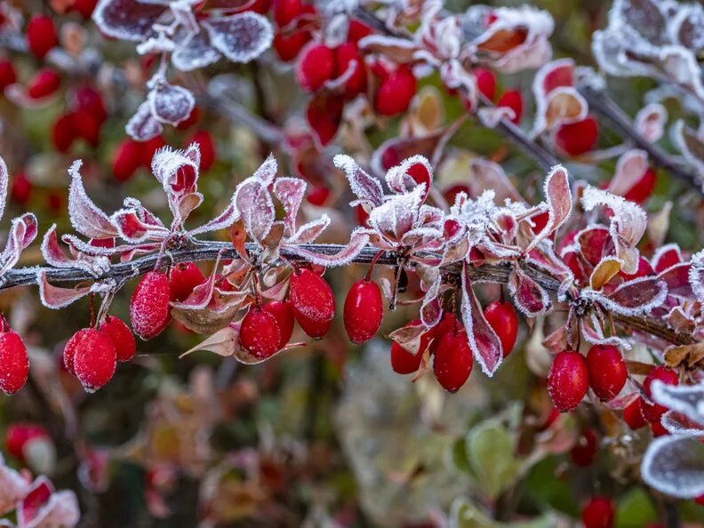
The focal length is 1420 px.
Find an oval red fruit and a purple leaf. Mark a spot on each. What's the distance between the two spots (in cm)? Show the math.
Oval red fruit: at (150, 306), depth: about 19.8 cm
Purple leaf: at (479, 329), depth: about 20.4 cm
Gap in the image plane: about 4.7 cm
Depth gap = 20.4 - 19.8 = 0.6 cm
Total distance = sqrt(gap in the image plane^2 + depth gap^2) = sqrt(4.7^2 + 0.6^2) = 4.7 cm
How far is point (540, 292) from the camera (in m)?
0.204
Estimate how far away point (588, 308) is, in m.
0.206
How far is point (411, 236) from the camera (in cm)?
19.4
